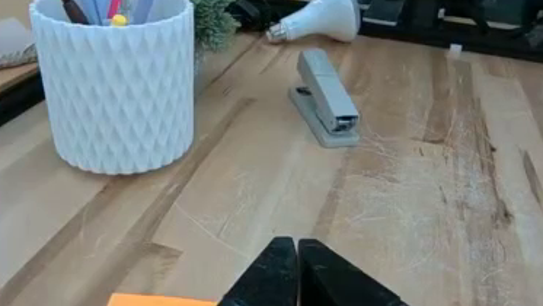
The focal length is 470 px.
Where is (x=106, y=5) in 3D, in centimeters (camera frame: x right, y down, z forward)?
(-13.4, -12.0, 38.0)

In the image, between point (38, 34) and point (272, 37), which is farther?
point (272, 37)

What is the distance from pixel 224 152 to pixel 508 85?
0.388 metres

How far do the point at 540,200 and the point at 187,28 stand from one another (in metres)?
0.309

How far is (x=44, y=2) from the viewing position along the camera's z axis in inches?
13.07

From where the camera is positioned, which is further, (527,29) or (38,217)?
(527,29)

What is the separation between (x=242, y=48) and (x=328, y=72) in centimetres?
20.9

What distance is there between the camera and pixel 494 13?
798 millimetres

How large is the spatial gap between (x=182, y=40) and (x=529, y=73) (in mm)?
499

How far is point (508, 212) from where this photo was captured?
37.3 cm

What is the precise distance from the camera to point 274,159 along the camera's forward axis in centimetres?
41.1

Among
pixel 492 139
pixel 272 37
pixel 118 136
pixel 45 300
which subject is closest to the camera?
pixel 45 300

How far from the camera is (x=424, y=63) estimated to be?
0.646 meters

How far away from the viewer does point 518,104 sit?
0.555m

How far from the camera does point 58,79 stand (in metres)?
0.325

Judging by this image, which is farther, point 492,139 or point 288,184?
point 492,139

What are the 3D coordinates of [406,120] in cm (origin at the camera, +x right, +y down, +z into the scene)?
(13.7, -3.3, 49.6)

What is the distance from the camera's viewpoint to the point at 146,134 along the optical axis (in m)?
0.351

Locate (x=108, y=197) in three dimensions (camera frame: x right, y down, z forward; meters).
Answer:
(-0.123, 0.034, 0.347)

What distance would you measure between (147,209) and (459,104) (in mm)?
370

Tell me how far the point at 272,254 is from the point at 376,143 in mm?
369

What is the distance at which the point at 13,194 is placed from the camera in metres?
0.341

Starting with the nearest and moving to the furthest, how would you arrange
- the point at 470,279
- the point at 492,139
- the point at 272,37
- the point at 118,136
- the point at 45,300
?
the point at 45,300 → the point at 470,279 → the point at 118,136 → the point at 492,139 → the point at 272,37
